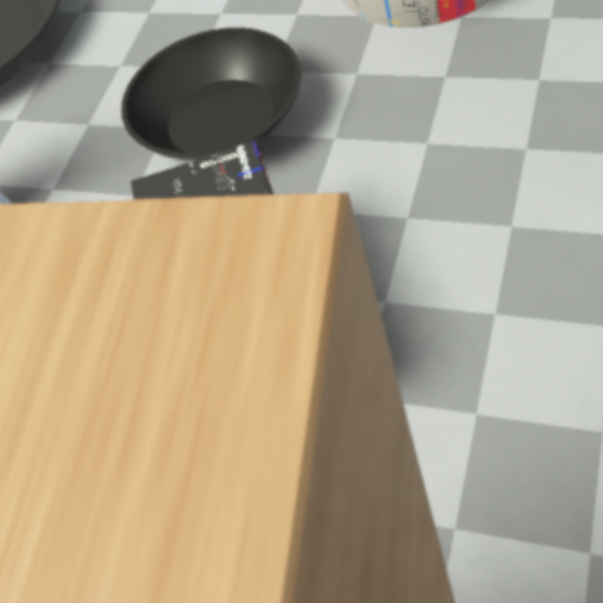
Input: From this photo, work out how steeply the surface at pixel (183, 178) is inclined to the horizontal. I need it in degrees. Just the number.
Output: 0
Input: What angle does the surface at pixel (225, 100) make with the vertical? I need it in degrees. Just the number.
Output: 90
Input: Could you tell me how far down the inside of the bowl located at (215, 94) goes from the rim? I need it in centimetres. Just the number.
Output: 1.9
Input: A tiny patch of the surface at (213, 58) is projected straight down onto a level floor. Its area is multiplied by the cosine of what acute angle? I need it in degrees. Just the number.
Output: 49
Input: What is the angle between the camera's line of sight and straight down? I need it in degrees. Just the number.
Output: 38
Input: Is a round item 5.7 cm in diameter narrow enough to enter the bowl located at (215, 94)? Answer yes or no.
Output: Yes
